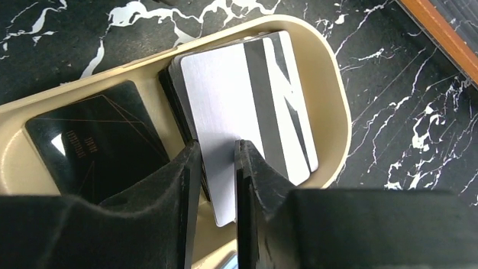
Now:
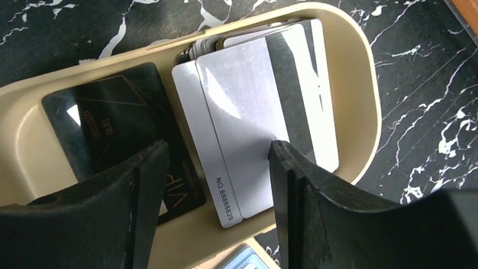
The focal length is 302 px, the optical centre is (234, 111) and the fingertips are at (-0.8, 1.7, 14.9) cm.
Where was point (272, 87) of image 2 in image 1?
[243, 94]
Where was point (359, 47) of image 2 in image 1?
[323, 53]
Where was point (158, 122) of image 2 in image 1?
[140, 137]
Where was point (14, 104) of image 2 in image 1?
out of view
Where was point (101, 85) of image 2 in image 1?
[83, 105]
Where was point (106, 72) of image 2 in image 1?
[88, 92]
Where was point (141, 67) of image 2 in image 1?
[121, 86]
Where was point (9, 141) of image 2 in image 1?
out of view
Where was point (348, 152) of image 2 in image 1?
[325, 153]
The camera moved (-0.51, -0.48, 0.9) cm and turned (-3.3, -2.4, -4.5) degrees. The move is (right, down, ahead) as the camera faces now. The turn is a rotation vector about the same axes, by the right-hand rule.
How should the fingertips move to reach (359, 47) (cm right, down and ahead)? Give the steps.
Match in image 1: (323, 53)
Lens distortion: small
With the camera's turn undone = (323, 53) rotated by (3.3, 2.4, 4.5) degrees = (343, 42)
Parallax in x = 343 - 359 = -16 px
Pixels from centre = 343 - 234 = 109 px
Depth = (focal length × move right - pixels from centre × move ahead) / parallax = (302 × (-0.51) - 109 × 0.9) / (-16) = (-154.02 - 98.1) / (-16) = -252.12 / (-16) = 15.8 cm
Right of the camera = (x - centre x) × depth / focal length = (359 - 234) × 15.8 / 302 = 6.5 cm
Down from the camera = (y - centre y) × depth / focal length = (47 - 111) × 15.8 / 302 = -3.3 cm
From the fingertips = (right, down, depth) - fingertips = (6.5, -3.3, 15.8) - (-0.8, 1.7, 14.9) = (7.3, -5.0, 0.9) cm
Would closing now pinch that exact spot? no
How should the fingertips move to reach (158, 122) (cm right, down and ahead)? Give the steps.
Match in image 1: (140, 137)
Lens distortion: small
With the camera's turn undone = (140, 137) rotated by (3.3, 2.4, 4.5) degrees = (153, 113)
Parallax in y = 113 - 122 = -9 px, too small to triangulate
Depth ≈ 15.6 cm
Right of the camera = (x - centre x) × depth / focal length = (158 - 234) × 15.6 / 302 = -3.9 cm
Down from the camera = (y - centre y) × depth / focal length = (122 - 111) × 15.6 / 302 = 0.6 cm
From the fingertips = (right, down, depth) - fingertips = (-3.9, 0.6, 15.6) - (-0.8, 1.7, 14.9) = (-3.1, -1.1, 0.7) cm
Would closing now pinch that exact spot? maybe
